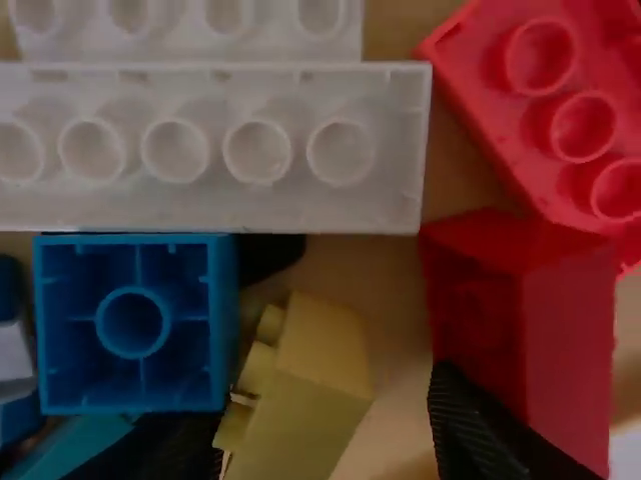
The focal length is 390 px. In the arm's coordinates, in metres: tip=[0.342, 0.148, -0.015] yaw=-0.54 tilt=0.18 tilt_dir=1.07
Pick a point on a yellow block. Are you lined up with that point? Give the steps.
Yellow block: at (309, 391)
Where the gripper would land: (331, 385)
Offset right in the image ~ -0.003 m
Offset up in the image ~ 0.015 m
Image right, in the arm's axes = (cos(yaw), sin(yaw)) = (cos(-0.54), sin(-0.54)) = (0.858, -0.514)
Image up, in the arm's axes = (-sin(yaw), cos(yaw)) = (0.514, 0.858)
Move = offset right * image right + offset up * image up = -0.003 * (0.858, -0.514) + 0.015 * (0.514, 0.858) = (0.005, 0.014) m
New position = tip + move = (0.342, 0.148) + (0.005, 0.014) = (0.347, 0.162) m
Distance to move = sqrt(0.005**2 + 0.014**2) = 0.015 m
Lined up (within 0.02 m)? 0.015 < 0.02, so yes
